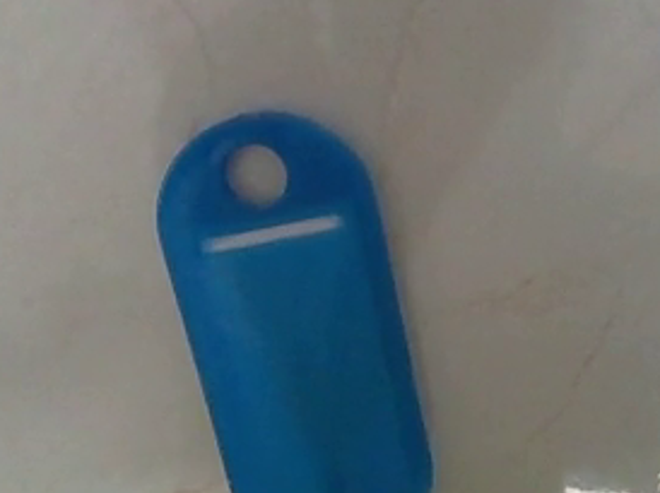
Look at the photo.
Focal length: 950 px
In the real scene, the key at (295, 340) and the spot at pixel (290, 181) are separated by 1.6 cm, point to point.
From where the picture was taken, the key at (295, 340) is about 9.5 cm away.
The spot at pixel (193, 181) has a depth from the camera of 9.2 cm.
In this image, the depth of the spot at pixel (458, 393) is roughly 9.8 cm.
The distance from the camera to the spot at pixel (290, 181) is 9.2 cm.
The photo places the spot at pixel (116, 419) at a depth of 10.3 cm.
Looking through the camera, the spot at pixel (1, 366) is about 10.3 cm away.
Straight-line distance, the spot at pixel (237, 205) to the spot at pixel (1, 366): 3.3 cm.
